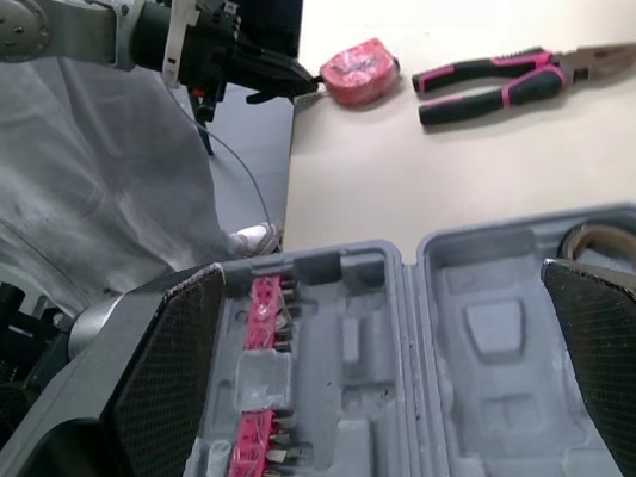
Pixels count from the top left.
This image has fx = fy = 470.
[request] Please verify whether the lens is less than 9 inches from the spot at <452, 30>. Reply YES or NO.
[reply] NO
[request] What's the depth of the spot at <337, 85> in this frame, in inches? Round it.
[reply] It's 15 inches away.
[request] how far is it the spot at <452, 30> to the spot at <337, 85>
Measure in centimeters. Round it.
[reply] That's roughly 12 centimeters.
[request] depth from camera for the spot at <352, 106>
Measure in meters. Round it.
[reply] About 0.38 meters.
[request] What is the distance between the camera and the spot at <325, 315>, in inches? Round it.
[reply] Approximately 10 inches.
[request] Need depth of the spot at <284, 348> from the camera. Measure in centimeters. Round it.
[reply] Around 25 centimeters.
